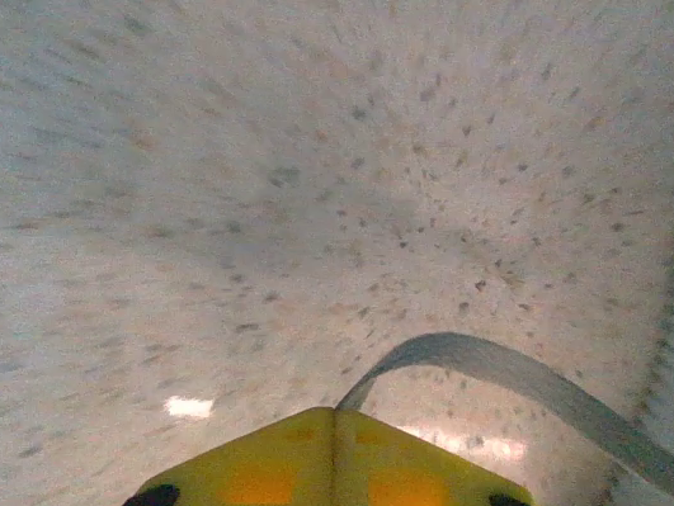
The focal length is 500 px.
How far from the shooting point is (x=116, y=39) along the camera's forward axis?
109 mm

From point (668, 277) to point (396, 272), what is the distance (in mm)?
71

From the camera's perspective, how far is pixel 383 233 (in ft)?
0.402

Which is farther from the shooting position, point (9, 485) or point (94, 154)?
point (9, 485)

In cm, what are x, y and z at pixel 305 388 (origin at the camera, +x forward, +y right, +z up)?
(13.2, -0.9, -3.6)

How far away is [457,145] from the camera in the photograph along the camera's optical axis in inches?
4.64

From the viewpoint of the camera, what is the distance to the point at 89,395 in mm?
130

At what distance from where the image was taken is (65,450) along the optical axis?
13.4 centimetres

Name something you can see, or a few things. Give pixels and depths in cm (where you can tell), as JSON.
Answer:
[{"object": "table", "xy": [175, 145], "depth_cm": 11.5}, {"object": "lace", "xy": [493, 358]}]

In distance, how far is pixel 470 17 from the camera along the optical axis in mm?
111

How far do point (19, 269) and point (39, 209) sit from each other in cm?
1.7

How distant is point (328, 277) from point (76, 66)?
2.98 inches

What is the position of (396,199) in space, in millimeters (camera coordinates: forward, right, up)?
(121, 14, 13)

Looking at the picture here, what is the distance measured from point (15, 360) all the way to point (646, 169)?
6.58 inches

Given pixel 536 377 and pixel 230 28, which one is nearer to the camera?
pixel 230 28

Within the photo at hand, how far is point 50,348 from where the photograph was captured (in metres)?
0.126

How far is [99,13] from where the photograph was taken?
107 mm
